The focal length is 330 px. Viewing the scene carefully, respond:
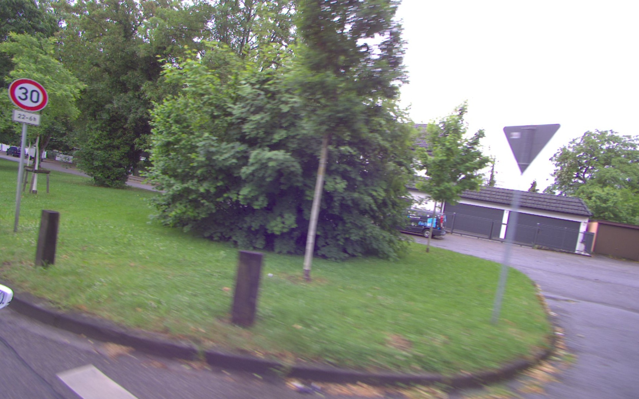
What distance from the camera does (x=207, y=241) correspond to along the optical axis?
905cm

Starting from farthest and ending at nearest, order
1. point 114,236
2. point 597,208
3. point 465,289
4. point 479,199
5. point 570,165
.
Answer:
point 570,165
point 597,208
point 479,199
point 465,289
point 114,236

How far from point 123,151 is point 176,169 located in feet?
61.5

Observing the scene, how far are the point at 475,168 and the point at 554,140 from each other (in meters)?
10.5

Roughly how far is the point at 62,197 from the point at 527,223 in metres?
32.5

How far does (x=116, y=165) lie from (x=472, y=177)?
24231 mm

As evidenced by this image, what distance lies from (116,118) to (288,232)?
2245 centimetres

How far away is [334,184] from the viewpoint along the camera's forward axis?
8.45 meters

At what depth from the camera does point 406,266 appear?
33.0 feet

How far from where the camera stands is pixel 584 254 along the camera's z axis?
2436 cm

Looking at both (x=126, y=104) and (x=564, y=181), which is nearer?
(x=126, y=104)

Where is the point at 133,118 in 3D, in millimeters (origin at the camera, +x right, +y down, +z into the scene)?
(-12407, -5750, 21734)

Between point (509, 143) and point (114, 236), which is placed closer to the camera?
point (509, 143)

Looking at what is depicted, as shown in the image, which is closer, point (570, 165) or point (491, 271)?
point (491, 271)

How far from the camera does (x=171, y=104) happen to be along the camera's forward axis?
9.51 meters

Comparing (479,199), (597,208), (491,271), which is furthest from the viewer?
(597,208)

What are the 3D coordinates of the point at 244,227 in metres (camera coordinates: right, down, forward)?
(-2.16, 0.53, 9.31)

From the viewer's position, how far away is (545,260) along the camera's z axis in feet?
62.9

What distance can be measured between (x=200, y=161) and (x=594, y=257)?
27.1 metres

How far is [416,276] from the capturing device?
8.43 metres

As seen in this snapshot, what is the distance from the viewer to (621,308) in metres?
8.74

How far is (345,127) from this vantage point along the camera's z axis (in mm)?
5578

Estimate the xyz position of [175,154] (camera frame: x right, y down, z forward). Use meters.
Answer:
(-4.78, -1.71, 10.80)
